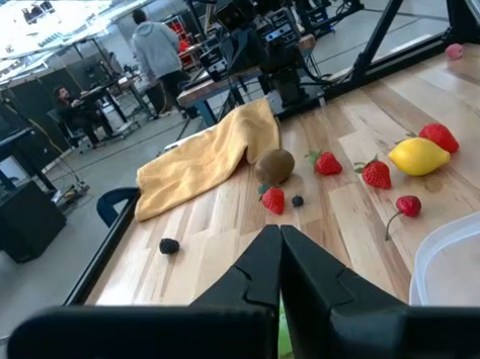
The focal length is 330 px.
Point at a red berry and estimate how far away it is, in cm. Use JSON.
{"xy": [273, 196], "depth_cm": 43.0}
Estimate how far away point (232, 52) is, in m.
0.59
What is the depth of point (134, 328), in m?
0.04
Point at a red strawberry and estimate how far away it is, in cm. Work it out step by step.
Location: (435, 131)
Opposite edges: (424, 127), (459, 146)
Size in pixels = √((459 - 424)² + (146 - 127)²) = 40 px
Actual size ≈ 4.3 cm
Depth = focal length · actual size / size in pixels = 330 · 4.3 / 40 = 35.5 cm
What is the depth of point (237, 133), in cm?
66.6
